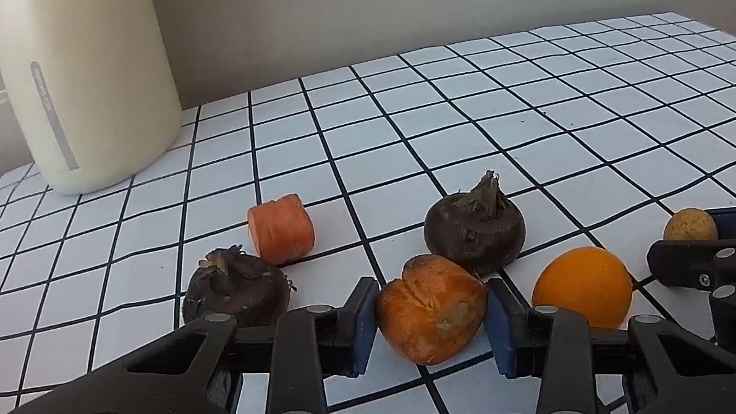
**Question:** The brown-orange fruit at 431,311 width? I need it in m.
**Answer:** Around 0.031 m.

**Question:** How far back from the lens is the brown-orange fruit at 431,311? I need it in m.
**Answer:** Around 0.134 m.

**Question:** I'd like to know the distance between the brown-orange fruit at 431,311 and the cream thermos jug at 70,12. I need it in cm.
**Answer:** Around 28.0 cm.

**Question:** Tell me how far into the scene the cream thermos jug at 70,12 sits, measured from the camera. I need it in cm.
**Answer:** Around 21.0 cm.

